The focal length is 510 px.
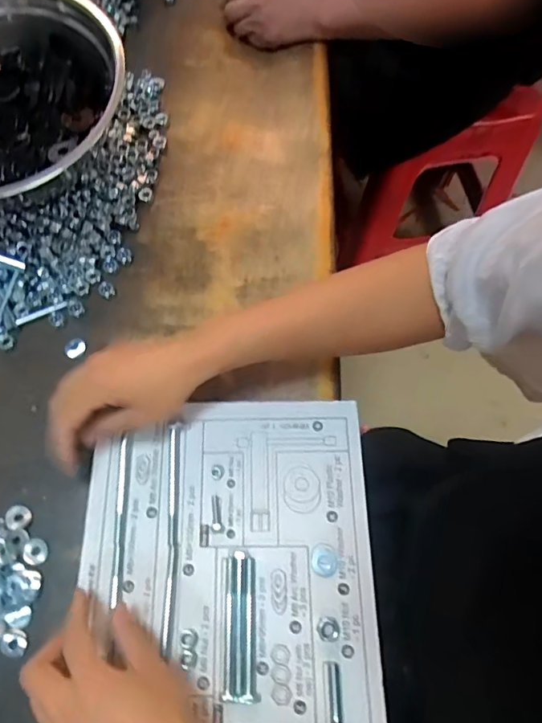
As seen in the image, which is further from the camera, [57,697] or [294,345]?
[294,345]

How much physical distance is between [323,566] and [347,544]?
2.6 cm

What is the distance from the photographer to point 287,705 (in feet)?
1.229

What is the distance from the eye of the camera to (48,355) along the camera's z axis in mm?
488

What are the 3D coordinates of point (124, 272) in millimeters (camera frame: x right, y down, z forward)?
(-157, -93, 532)

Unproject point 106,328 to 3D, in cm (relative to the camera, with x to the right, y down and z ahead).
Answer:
(-16.7, -3.2, 50.1)

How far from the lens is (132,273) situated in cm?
53.3

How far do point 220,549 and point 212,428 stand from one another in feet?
0.339

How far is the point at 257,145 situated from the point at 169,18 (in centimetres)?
26.5

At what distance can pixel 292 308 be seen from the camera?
1.345 feet

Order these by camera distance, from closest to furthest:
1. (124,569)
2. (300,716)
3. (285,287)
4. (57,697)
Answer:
1. (57,697)
2. (300,716)
3. (124,569)
4. (285,287)

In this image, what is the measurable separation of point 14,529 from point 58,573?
5.3cm

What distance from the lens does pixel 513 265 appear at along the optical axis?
33.1cm

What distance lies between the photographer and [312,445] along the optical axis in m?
0.452

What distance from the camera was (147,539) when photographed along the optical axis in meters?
0.420

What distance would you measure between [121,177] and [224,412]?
0.986ft

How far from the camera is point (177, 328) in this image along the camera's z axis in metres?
0.504

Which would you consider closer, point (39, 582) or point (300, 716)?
point (300, 716)

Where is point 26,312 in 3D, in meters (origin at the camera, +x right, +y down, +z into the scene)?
(-0.249, -0.049, 0.501)

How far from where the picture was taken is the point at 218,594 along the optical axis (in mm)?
405

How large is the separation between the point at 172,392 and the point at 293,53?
505mm

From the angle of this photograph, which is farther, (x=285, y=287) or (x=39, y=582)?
(x=285, y=287)

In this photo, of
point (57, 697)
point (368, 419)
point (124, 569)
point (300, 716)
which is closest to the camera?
point (57, 697)
